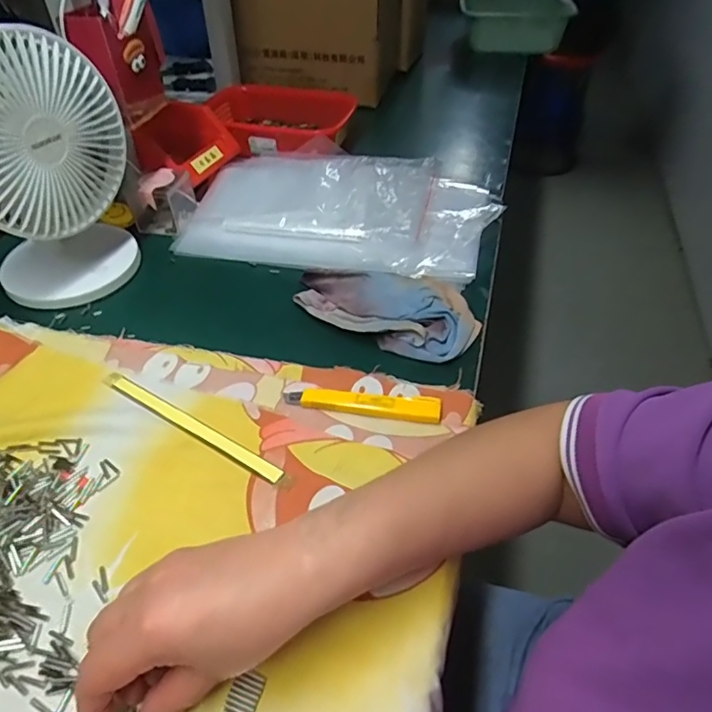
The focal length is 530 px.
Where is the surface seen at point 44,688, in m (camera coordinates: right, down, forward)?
(-0.176, 0.188, 0.297)

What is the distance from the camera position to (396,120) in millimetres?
1015

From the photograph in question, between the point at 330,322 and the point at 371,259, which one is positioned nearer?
the point at 330,322

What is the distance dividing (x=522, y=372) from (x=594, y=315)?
12.99 inches

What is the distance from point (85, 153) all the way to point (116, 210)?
5.02 inches

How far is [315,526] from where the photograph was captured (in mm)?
281

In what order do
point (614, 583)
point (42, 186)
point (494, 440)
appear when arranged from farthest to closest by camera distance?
point (42, 186) → point (494, 440) → point (614, 583)

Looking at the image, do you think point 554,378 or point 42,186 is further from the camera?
point 554,378

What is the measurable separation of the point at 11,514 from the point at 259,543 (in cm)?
20.3

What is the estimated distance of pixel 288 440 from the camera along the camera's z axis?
1.364 feet

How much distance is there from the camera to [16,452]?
403 mm

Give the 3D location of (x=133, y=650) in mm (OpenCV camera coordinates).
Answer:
(-104, 138, 246)

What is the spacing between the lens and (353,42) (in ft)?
3.652

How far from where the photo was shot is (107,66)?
1.633 ft

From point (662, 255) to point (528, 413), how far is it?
63.53 inches

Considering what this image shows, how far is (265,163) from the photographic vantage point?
0.681 m

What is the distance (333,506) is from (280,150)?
56.8 cm

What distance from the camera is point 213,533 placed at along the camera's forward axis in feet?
1.173

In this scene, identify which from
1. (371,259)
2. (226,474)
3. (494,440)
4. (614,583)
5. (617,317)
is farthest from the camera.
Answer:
(617,317)

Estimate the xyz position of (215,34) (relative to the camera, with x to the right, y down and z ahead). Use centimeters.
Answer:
(-21.0, -48.0, 78.6)

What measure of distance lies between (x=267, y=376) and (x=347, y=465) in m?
0.115

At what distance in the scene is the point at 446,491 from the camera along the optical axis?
30.5 centimetres

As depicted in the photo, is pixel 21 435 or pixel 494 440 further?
pixel 21 435
